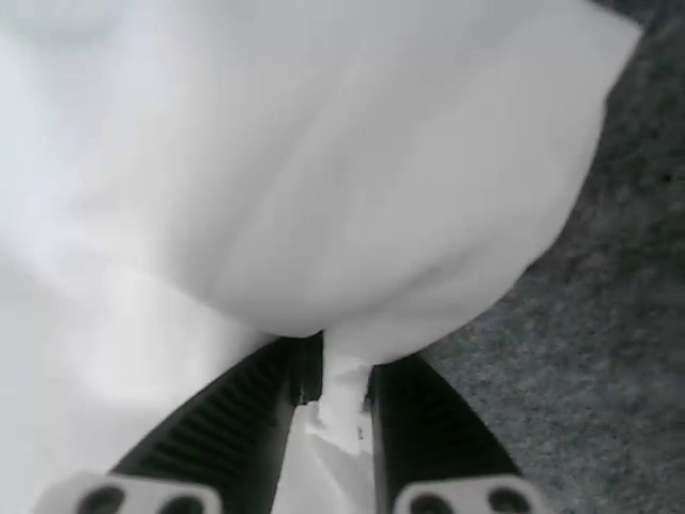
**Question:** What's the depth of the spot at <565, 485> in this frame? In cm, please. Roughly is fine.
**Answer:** about 14 cm

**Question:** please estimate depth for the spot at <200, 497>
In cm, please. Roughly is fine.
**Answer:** about 7 cm

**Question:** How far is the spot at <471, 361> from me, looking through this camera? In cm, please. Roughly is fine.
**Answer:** about 12 cm

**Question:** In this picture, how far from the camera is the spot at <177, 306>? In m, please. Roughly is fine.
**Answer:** about 0.13 m

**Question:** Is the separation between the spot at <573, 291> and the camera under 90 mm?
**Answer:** no

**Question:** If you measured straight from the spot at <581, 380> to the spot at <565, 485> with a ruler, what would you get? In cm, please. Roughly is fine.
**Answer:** about 4 cm

